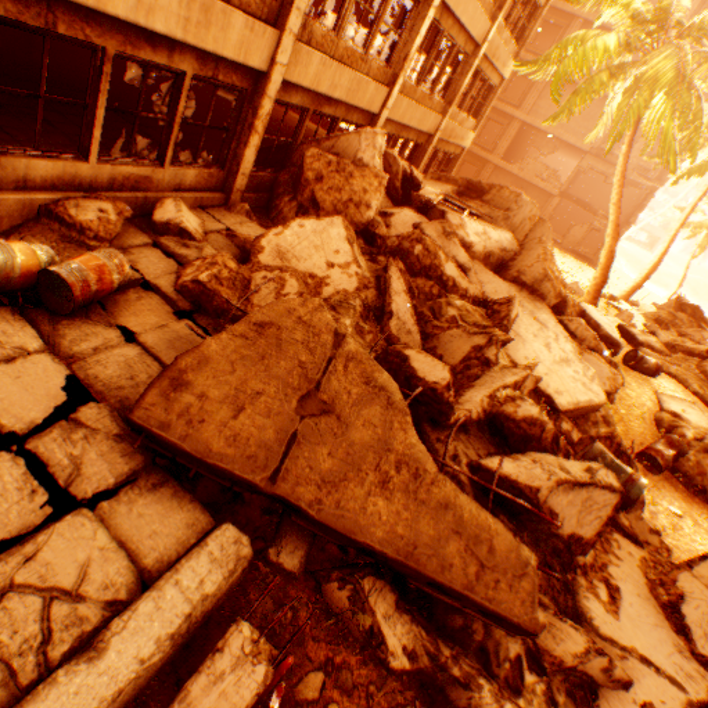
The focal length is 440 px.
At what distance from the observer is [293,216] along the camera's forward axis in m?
9.08

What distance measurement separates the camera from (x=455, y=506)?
4.19 m

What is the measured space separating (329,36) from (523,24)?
14.0 metres

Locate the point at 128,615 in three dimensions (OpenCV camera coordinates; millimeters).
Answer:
(-1476, 1691, 2879)

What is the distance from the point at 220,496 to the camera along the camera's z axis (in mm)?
4095

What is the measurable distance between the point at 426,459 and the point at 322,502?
112 cm

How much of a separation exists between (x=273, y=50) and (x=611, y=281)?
1161 inches

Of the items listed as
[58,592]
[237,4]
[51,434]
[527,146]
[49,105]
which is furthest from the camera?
[527,146]

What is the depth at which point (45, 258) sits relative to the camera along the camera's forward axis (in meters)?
4.62

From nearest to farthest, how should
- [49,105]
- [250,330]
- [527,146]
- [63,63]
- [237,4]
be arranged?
[250,330] < [237,4] < [49,105] < [63,63] < [527,146]

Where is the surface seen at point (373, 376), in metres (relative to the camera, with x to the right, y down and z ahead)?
(0.18, 0.21, 4.62)

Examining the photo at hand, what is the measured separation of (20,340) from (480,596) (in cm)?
485

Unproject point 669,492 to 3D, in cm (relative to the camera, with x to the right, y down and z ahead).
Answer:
(643, 279, 983)

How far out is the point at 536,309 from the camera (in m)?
10.9

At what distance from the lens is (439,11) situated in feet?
37.5

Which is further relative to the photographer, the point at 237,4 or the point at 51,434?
the point at 237,4

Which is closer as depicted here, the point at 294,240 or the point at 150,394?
the point at 150,394

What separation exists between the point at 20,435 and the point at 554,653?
531 cm

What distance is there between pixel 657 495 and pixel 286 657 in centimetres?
930

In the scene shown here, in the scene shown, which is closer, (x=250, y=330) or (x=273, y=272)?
(x=250, y=330)

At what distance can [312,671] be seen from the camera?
3401mm

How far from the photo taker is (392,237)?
810 centimetres

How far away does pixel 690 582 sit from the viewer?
573 centimetres
